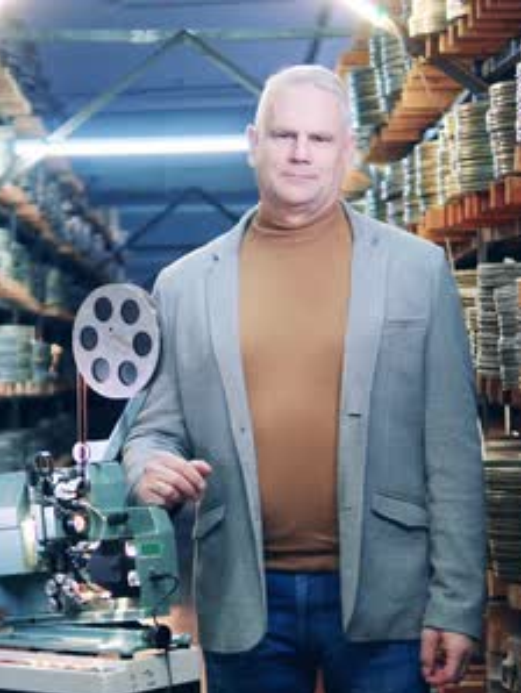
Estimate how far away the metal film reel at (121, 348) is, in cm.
485.2
